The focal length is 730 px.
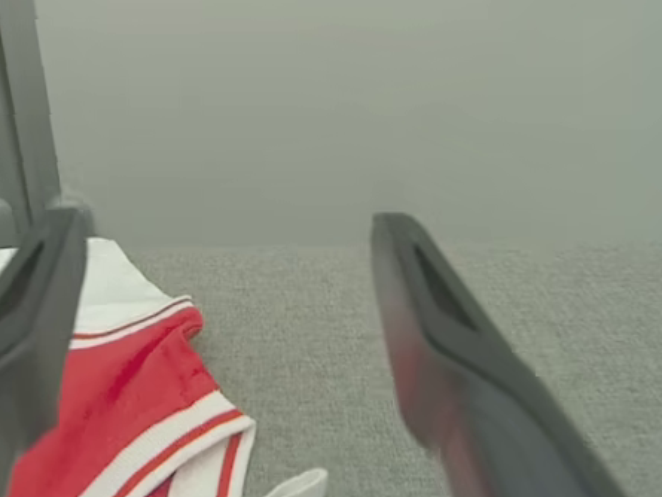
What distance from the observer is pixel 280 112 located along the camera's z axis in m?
0.605

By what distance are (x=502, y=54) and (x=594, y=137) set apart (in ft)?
0.367

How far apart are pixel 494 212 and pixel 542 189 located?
4.3 cm

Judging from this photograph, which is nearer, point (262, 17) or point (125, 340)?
point (125, 340)

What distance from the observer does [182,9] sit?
54.9 centimetres

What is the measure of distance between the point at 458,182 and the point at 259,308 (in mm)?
374

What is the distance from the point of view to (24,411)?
83 mm

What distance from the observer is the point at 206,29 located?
561 millimetres

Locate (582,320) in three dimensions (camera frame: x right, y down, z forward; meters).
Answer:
(0.103, 0.029, 0.334)

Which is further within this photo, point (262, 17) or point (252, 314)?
point (262, 17)

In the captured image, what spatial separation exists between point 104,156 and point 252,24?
174 millimetres

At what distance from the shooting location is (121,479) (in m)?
0.227

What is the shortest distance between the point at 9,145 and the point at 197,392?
0.446m

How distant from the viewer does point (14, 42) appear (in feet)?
1.809

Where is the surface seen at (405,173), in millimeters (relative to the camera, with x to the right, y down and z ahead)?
(62, -66, 648)

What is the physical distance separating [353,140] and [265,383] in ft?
1.235

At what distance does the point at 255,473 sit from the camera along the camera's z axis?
243 mm

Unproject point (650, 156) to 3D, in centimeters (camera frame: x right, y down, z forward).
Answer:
(26.3, -7.9, 66.3)

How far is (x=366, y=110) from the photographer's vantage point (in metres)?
0.613

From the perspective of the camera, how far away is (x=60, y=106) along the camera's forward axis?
58.4cm
